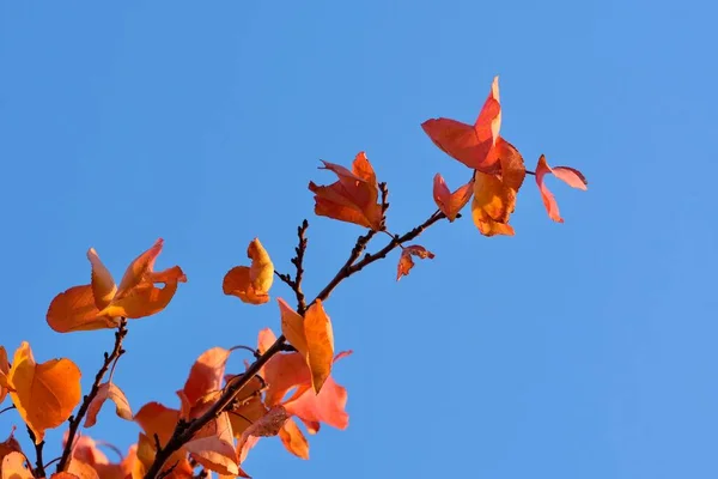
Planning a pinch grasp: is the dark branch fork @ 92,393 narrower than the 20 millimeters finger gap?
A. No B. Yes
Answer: B
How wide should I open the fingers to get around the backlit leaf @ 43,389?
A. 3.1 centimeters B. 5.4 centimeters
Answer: B
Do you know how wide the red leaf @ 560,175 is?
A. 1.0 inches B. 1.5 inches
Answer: B
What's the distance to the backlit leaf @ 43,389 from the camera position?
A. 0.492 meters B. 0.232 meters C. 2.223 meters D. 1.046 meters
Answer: D
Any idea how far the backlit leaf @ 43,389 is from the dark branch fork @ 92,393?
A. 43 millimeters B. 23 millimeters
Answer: A
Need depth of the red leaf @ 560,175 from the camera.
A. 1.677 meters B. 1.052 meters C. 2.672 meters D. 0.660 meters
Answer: B
